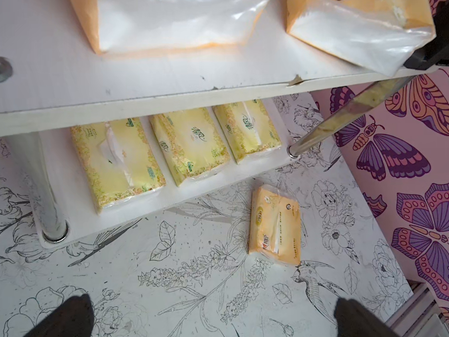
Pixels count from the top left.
gripper tip distance to the pale yellow tissue pack at 112,146: 30 cm
